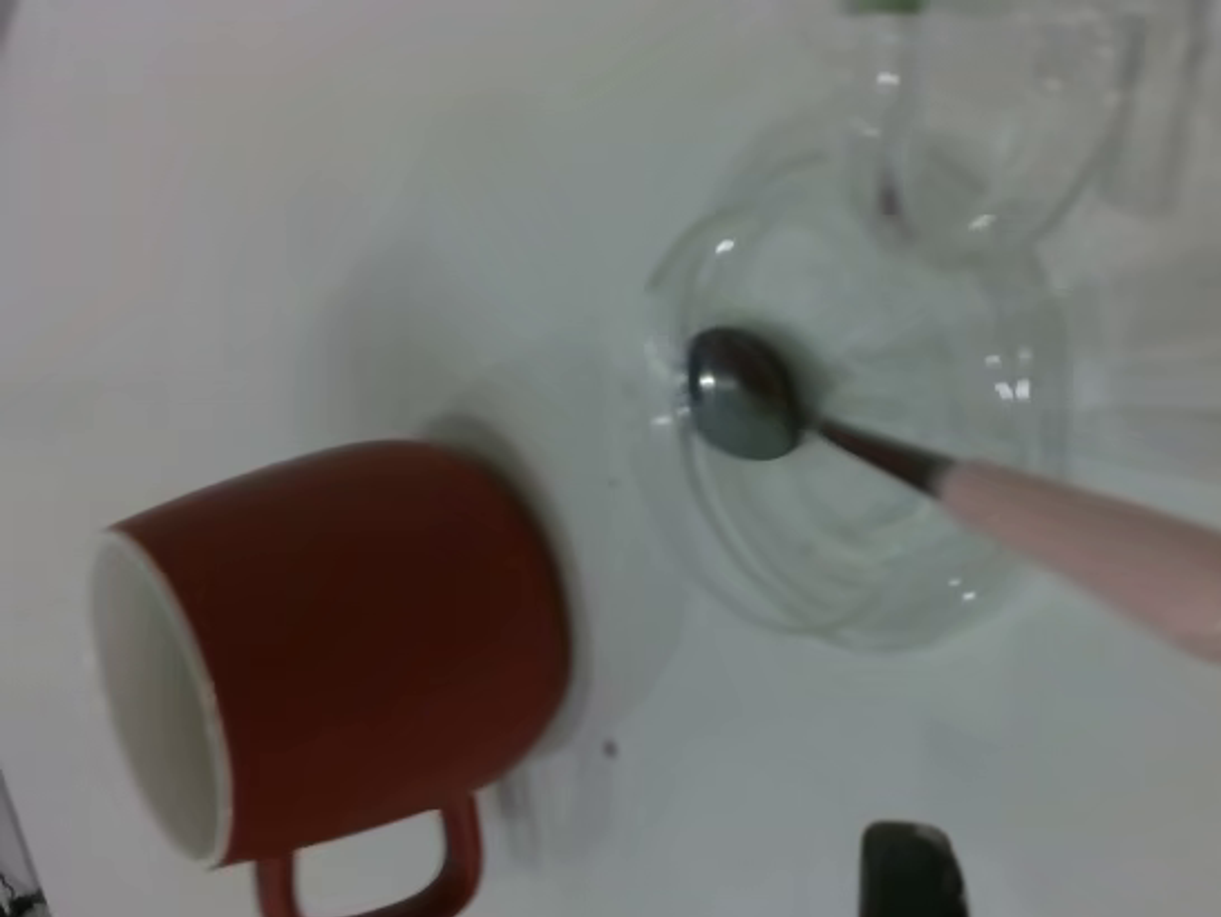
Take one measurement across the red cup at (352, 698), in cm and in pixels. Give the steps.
Actual size ≈ 11.1 cm
Endpoints: (133, 771), (566, 627)
Apparent size = sqrt((566 - 133)^2 + (771 - 627)^2) = 456 px
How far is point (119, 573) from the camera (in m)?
0.314
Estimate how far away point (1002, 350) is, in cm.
22.3
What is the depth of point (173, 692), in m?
0.333
